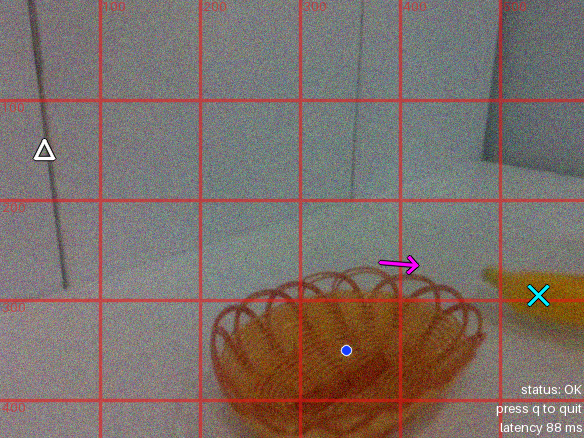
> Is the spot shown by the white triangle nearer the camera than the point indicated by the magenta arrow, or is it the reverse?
The spot shown by the white triangle
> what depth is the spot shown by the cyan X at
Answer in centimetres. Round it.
42 cm
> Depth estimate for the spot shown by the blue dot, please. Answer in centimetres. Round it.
36 cm
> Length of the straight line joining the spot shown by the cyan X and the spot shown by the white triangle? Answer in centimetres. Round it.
38 cm
